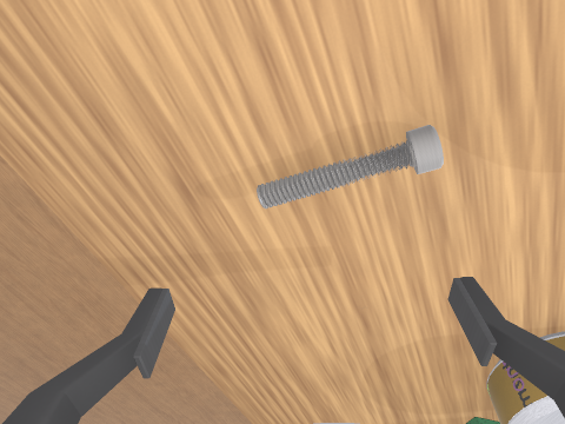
In terms of depth, which comes first from the camera: pixel (5, 181) or pixel (241, 4)?
Looks like pixel (241, 4).
What's the distance from my viewpoint to pixel (42, 231)? I need it in inches. Roughly is fine.
It's roughly 54 in from the lens.
How far back from the lens is the bolt at (410, 153)? I need it in inches. Roughly is fine.
It's about 5 in away.
